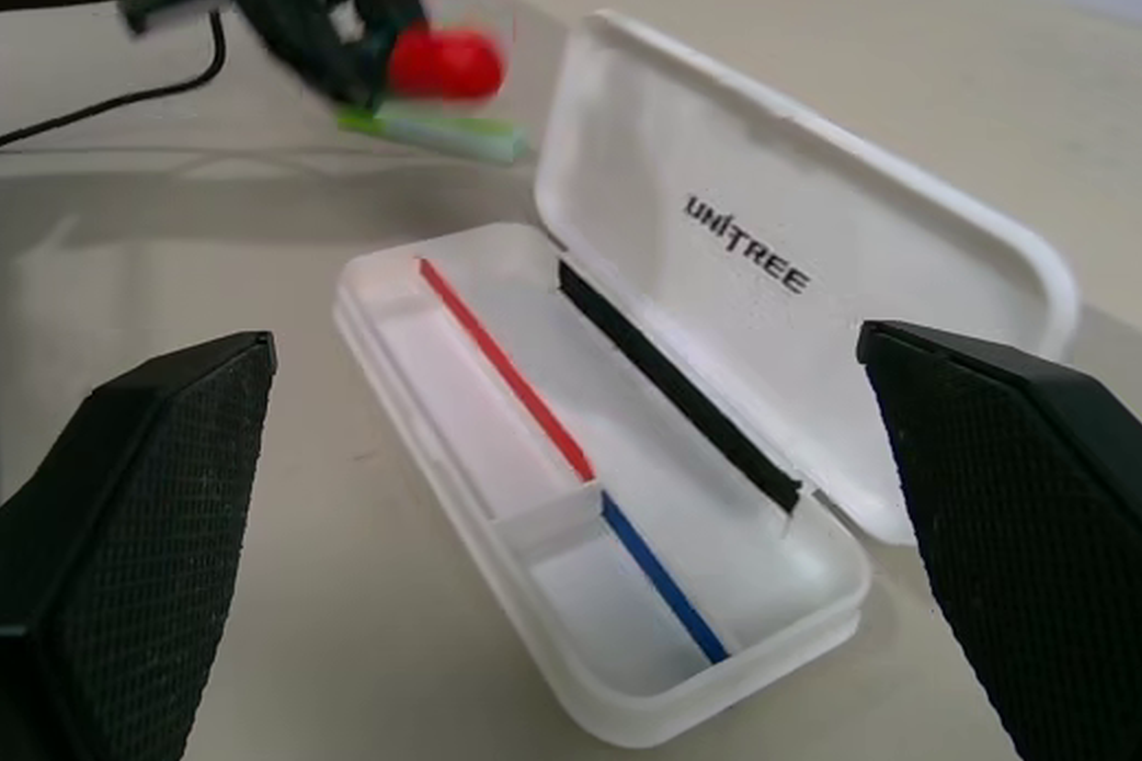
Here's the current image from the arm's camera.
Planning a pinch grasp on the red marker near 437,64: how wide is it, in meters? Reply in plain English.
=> The real width of the red marker near 437,64 is roughly 0.016m.
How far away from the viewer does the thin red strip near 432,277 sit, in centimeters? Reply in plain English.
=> The range from the camera to the thin red strip near 432,277 is 32.6cm.
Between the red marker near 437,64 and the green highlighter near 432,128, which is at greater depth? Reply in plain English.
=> Measured from the camera, the farther of the red marker near 437,64 and the green highlighter near 432,128 is the green highlighter.
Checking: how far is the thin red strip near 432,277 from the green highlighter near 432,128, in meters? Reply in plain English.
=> The straight-line distance between the thin red strip near 432,277 and the green highlighter near 432,128 is 0.140m.
